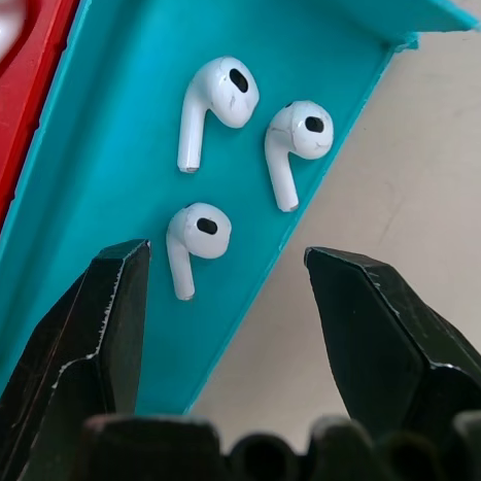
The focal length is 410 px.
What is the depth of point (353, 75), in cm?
11.8
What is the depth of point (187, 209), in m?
0.119
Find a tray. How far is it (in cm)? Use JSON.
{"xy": [102, 182], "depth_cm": 12.0}
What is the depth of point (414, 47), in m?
0.110
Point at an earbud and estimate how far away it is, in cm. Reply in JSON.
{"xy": [300, 130], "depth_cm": 10.8}
